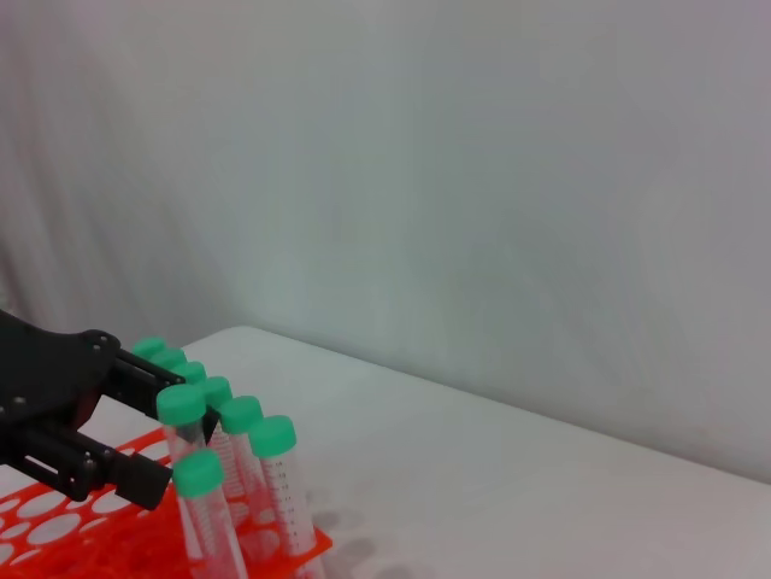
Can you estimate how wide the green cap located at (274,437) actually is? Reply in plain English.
It's about 2.0 centimeters across.

